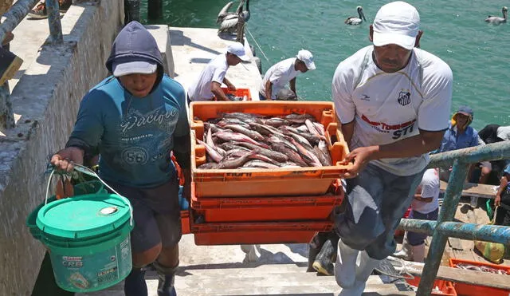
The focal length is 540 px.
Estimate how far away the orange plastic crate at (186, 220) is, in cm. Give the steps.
Endpoints: (184, 210), (186, 234)
Physical size ≈ 20.2 cm
Size in the image = √((186 - 184)² + (234 - 210)²) = 24 px
Depth = focal length × physical size / size in the image = 540 × 20.2 / 24 = 454.5 cm
